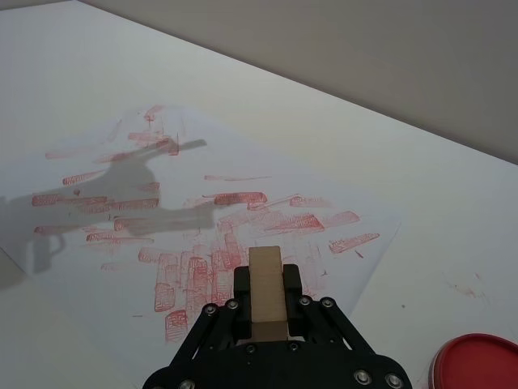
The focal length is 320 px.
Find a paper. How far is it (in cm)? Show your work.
Pixel: (132, 219)
Endpoints: (37, 282), (328, 181)
Span in the image = sqrt((328 - 37)^2 + (282 - 181)^2) = 308 px
Real span ≈ 22.8 cm
Distance = focal length * real span / span in the image = 320 * 22.8 / 308 = 23.7 cm
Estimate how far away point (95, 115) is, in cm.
34.2
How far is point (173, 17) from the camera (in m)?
0.509
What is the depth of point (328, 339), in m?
0.121
